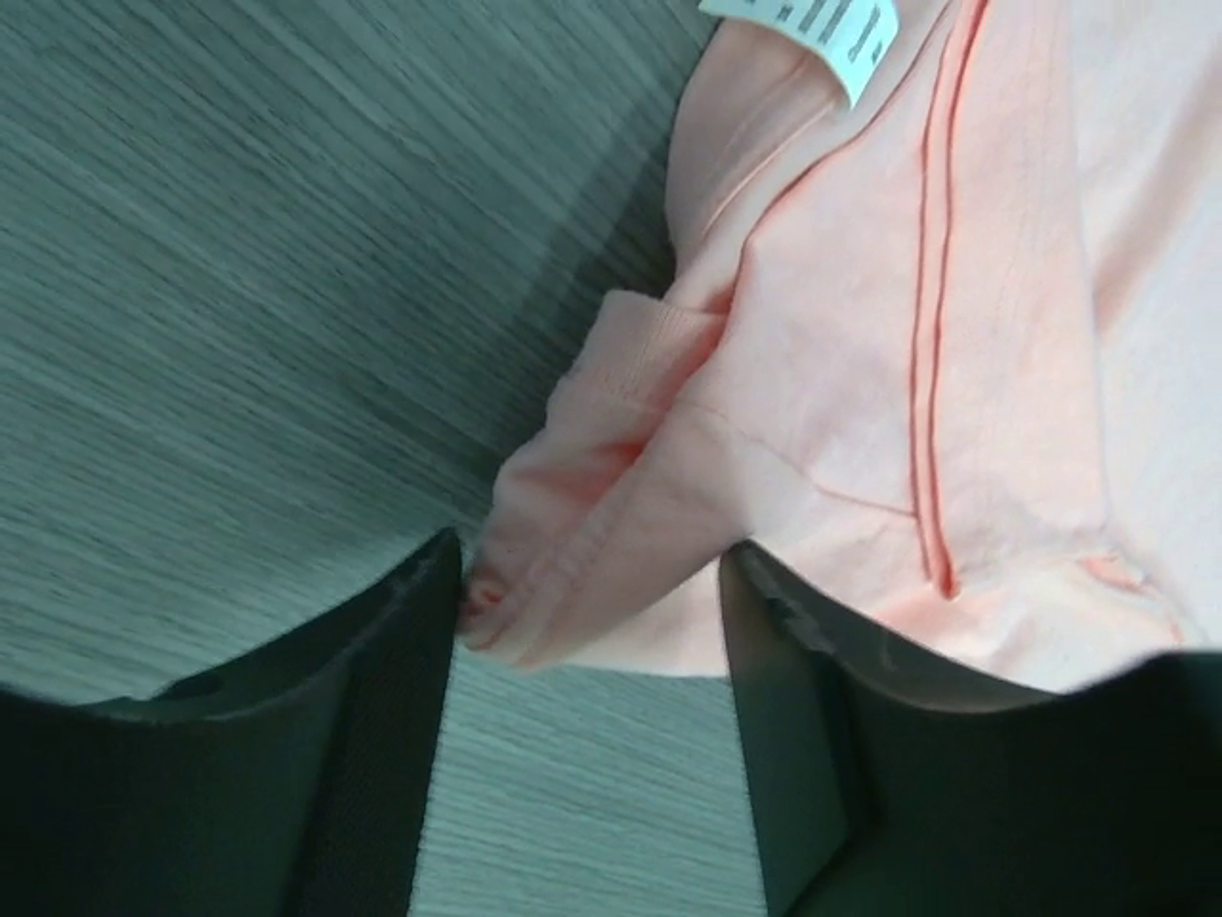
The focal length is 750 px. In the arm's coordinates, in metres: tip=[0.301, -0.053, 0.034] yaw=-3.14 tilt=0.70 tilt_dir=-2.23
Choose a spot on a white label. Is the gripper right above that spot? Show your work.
White label: at (814, 29)
Going straight down, the gripper lands at: (595, 554)
Error right in the picture ≈ 0.043 m
Error up in the picture ≈ 0.096 m
Picture right, in the arm's axes = (cos(yaw), sin(yaw)) = (cos(-3.14), sin(-3.14)) = (-1.000, -0.002)
Picture up, in the arm's axes = (-sin(yaw), cos(yaw)) = (0.002, -1.000)
Move = error right × picture right + error up × picture up = 0.043 × (-1.000, -0.002) + 0.096 × (0.002, -1.000) = (-0.043, -0.096) m
Goal = tip + move = (0.301, -0.053) + (-0.043, -0.096) = (0.258, -0.149) m
Distance to move = √((-0.043)² + (-0.096)²) = 0.105 m
Lined up (within 0.02 m)? 0.105 ≥ 0.02, so no
